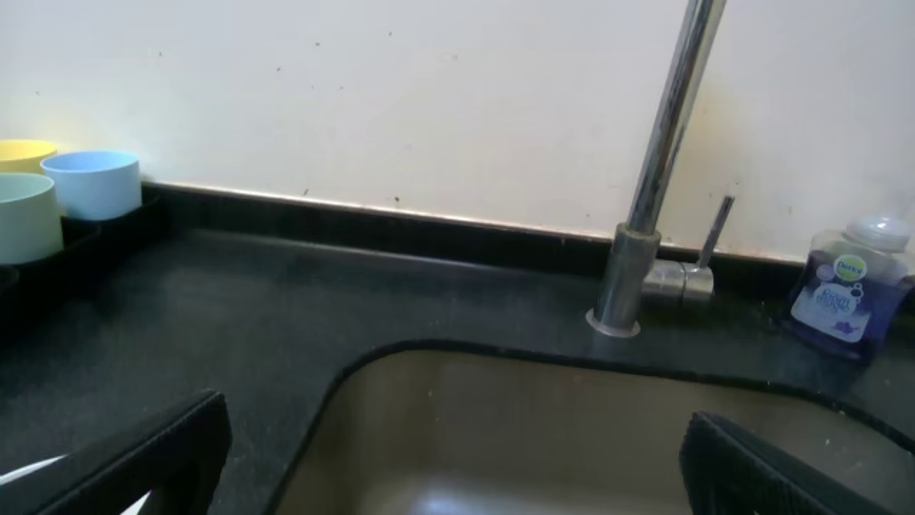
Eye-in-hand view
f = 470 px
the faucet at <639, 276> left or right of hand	Right.
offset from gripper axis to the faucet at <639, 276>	158 millimetres to the right / 132 millimetres down.
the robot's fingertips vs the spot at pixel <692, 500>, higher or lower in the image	Higher.
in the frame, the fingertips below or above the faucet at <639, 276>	Below.
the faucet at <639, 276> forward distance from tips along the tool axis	294 millimetres.
